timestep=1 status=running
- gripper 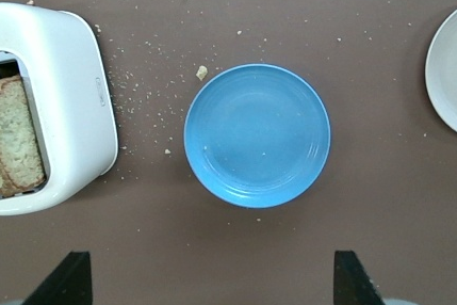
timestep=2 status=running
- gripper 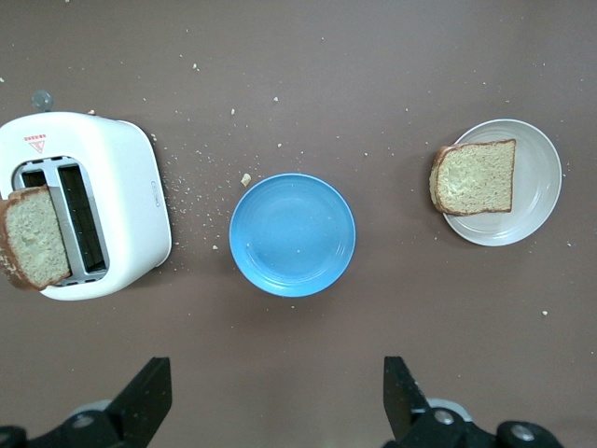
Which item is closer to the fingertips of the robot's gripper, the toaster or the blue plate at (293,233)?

the toaster

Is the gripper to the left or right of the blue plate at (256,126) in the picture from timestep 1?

left

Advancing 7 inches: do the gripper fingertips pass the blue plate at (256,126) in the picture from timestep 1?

no

